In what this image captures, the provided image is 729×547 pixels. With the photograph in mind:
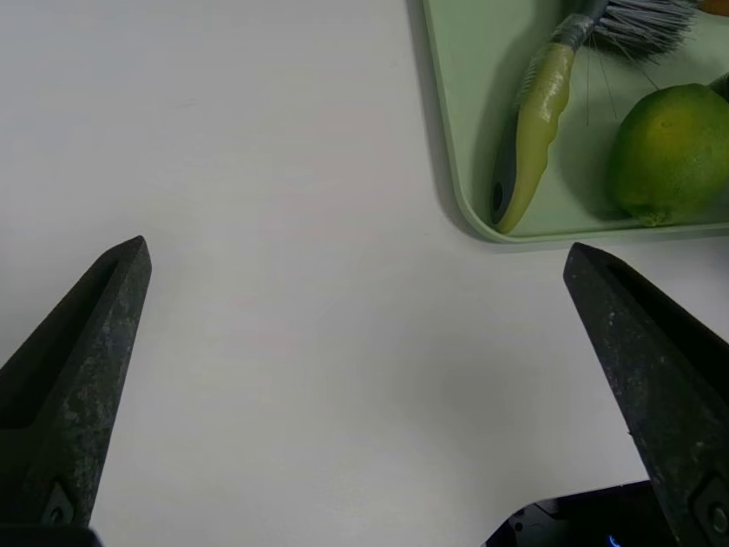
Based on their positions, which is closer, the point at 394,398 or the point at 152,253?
the point at 152,253

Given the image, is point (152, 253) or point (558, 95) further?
point (558, 95)

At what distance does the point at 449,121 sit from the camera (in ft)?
1.080

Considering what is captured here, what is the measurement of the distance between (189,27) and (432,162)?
159mm

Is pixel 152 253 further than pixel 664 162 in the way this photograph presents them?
No

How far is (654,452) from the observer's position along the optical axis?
0.332 feet

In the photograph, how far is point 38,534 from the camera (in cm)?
5.7

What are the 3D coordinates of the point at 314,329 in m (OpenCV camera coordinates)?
(-0.027, 0.030, 0.296)

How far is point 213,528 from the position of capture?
0.263 metres

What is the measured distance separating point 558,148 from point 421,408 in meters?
0.184

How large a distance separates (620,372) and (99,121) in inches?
10.79

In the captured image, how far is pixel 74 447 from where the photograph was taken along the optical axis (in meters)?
0.080

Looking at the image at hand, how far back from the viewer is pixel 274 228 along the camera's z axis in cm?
30.0

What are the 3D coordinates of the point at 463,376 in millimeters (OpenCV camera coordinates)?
(54, 57, 315)

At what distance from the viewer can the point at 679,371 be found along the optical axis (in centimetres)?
9.3

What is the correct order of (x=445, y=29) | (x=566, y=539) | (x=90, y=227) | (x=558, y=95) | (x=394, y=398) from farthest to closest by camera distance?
(x=566, y=539)
(x=445, y=29)
(x=558, y=95)
(x=394, y=398)
(x=90, y=227)

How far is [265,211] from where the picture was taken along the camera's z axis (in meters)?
0.300

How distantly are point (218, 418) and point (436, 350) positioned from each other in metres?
0.123

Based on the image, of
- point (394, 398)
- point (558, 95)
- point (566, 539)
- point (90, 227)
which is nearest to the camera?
point (90, 227)

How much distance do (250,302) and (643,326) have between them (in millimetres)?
215

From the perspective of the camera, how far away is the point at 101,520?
0.819ft

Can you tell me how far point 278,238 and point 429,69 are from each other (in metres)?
0.145

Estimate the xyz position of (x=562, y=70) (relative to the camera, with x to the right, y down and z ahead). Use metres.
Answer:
(0.113, -0.116, 0.332)
